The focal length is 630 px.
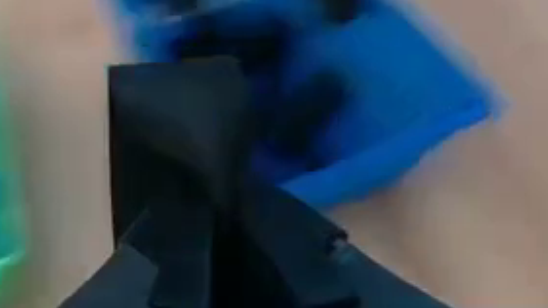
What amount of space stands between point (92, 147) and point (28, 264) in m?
0.062

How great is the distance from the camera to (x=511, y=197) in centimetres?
30.5

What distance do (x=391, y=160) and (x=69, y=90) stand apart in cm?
15.8

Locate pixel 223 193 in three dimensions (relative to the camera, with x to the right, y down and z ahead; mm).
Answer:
(-8, 6, 92)

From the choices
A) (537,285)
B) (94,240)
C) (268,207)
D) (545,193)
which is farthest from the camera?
(545,193)

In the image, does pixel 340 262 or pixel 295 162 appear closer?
pixel 340 262

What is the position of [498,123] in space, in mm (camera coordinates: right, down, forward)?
(105, -16, 329)

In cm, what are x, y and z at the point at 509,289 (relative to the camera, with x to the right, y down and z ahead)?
(9.1, 5.3, 27.8)

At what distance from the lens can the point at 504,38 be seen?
1.200 ft

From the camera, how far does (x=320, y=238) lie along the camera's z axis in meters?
0.080

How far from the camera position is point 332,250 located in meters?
0.077

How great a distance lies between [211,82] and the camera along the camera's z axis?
4.22 inches

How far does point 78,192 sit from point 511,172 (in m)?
0.196

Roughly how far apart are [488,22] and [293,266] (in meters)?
0.332

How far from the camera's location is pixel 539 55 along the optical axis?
362mm

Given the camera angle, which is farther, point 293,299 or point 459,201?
point 459,201

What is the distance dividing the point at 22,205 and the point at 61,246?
0.089ft

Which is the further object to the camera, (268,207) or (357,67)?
(357,67)

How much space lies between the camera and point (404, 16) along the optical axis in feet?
0.934

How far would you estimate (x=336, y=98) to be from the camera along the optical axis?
0.304m

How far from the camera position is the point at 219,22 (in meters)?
0.301

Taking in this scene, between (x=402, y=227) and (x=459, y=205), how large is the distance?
2.9 cm

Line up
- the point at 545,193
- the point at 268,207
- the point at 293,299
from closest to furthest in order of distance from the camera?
the point at 293,299 < the point at 268,207 < the point at 545,193
